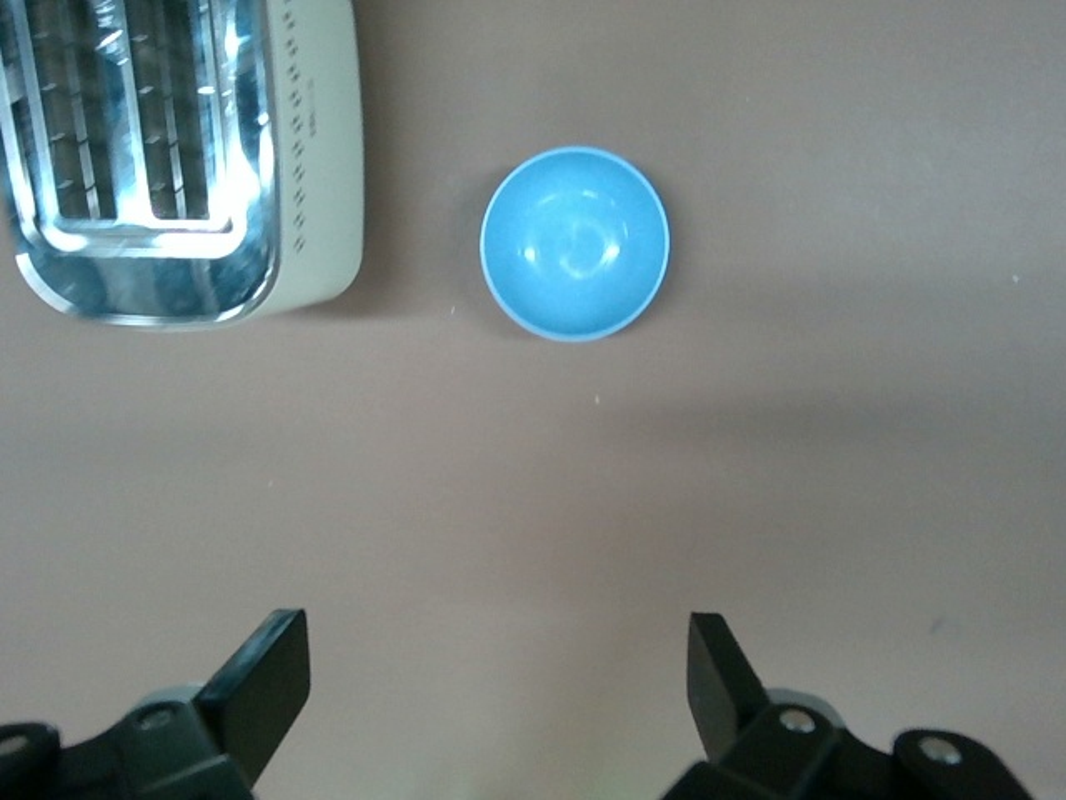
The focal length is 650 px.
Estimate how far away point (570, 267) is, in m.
0.50
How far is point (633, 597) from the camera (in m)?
0.59
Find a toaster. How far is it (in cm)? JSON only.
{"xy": [184, 159], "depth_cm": 37.5}
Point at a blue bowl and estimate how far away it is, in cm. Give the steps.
Location: (575, 244)
Endpoints: (575, 147), (575, 340)
Apparent size = 340 - 147 = 193 px
True size ≈ 13.8 cm
Depth = focal length × true size / apparent size = 650 × 13.8 / 193 = 46.5 cm
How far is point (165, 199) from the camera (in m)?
0.36
